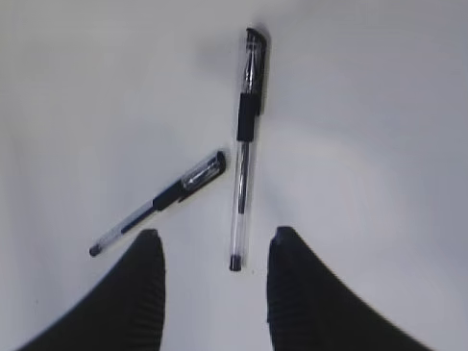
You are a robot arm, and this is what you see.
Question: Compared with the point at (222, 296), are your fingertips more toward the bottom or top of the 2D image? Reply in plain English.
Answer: The fingertips are closer to the top edge than the point at (222, 296).

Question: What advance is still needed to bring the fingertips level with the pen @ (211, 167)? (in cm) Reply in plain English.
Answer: About 16.9 cm.

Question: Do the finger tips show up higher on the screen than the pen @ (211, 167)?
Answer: No.

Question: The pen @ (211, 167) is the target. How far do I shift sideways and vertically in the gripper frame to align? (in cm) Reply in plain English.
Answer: The gripper should go 0.2 cm to the right and 6.7 cm down.

